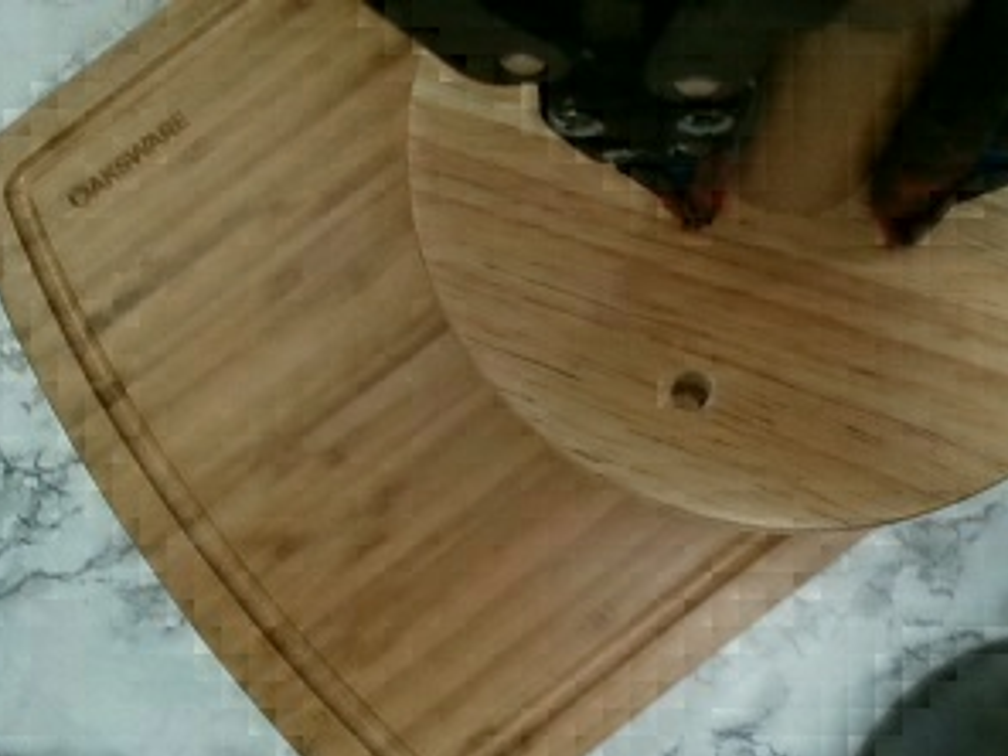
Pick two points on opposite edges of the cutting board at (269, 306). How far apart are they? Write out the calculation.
Physical span ~ 29.2 cm
Edge pixels: (68, 85), (636, 710)
Span in the image = sqrt((636 - 68)**2 + (710 - 85)**2) = 845 px
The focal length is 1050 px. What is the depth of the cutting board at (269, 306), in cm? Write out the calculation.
Depth = focal length * physical span / span in the image = 1050 * 29.2 / 845 = 36.3 cm
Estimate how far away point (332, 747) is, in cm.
32.7
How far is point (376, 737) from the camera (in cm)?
32.6
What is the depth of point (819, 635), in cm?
33.4
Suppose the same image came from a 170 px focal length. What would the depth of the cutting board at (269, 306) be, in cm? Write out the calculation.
Depth = focal length * physical span / span in the image = 170 * 29.2 / 845 = 5.9 cm
